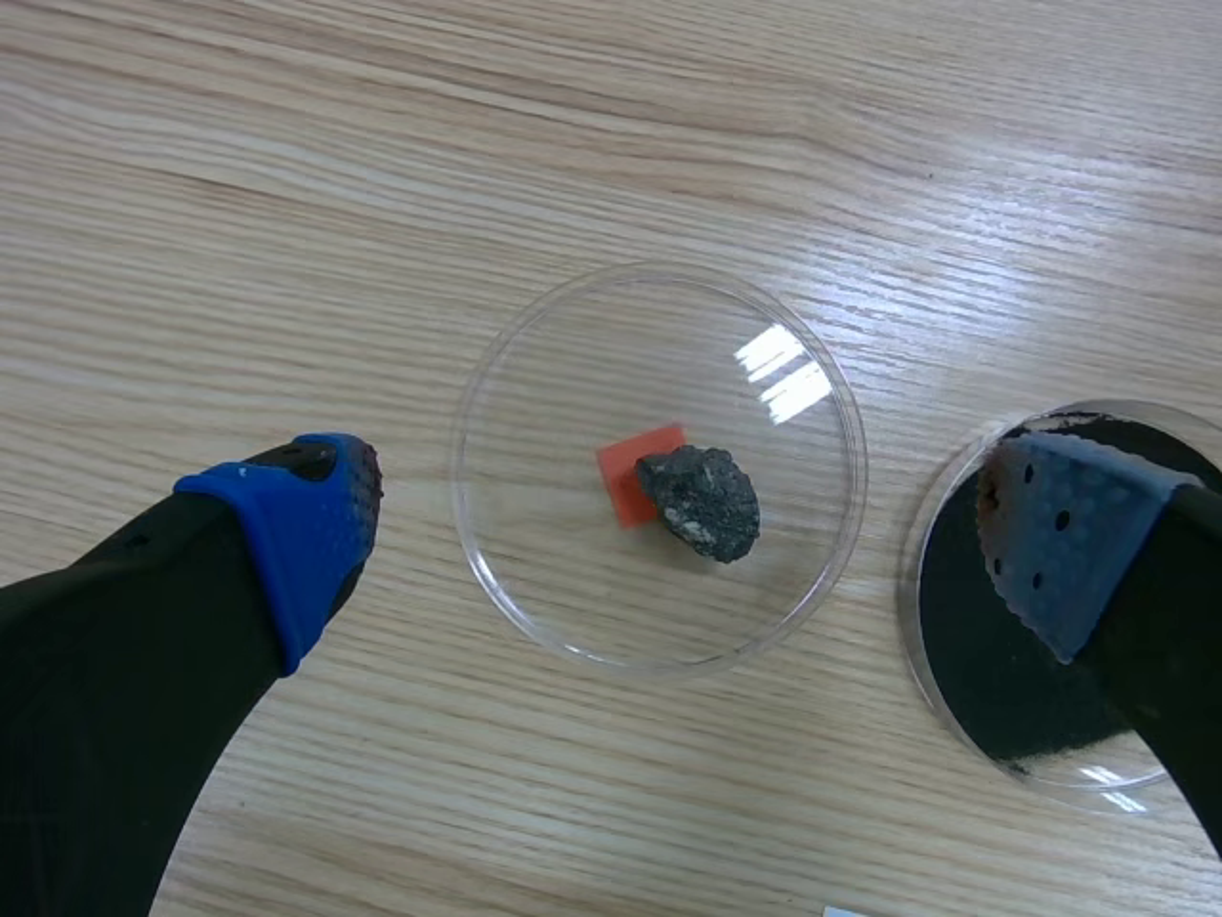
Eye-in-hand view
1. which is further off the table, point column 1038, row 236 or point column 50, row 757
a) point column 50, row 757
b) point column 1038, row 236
a)
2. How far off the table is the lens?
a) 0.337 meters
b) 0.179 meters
b)
